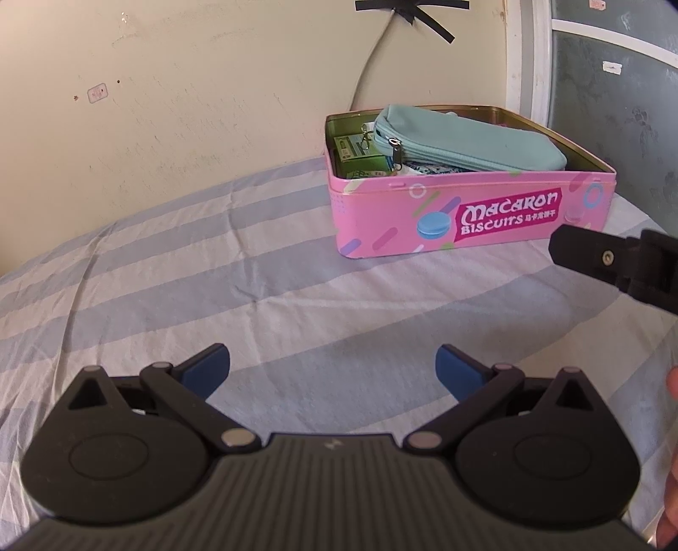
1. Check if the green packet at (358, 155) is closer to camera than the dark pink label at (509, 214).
no
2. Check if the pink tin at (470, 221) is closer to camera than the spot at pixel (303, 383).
no
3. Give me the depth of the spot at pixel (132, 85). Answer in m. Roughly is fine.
I'd estimate 0.33 metres.
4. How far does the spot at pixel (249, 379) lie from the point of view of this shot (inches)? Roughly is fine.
Looks like 7 inches.
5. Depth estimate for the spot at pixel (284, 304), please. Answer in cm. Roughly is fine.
The camera is 23 centimetres from the spot at pixel (284, 304).
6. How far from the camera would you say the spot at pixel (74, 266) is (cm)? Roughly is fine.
Approximately 33 centimetres.
